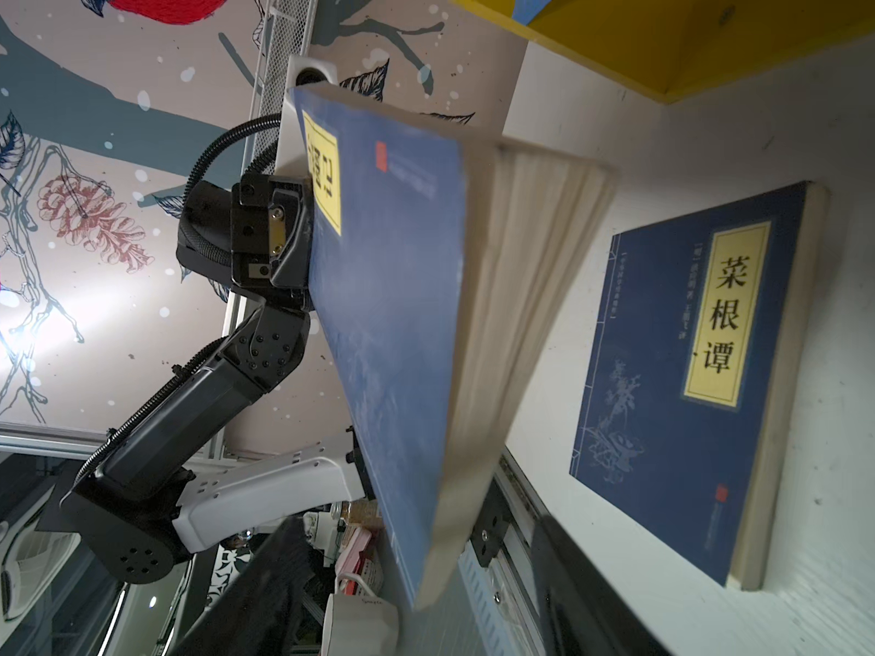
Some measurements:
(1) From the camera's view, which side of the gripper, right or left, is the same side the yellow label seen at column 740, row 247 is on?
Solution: Right.
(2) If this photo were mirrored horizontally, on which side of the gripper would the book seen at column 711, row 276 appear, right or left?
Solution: Left.
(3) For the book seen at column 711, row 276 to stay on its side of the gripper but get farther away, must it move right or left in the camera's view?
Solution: Right.
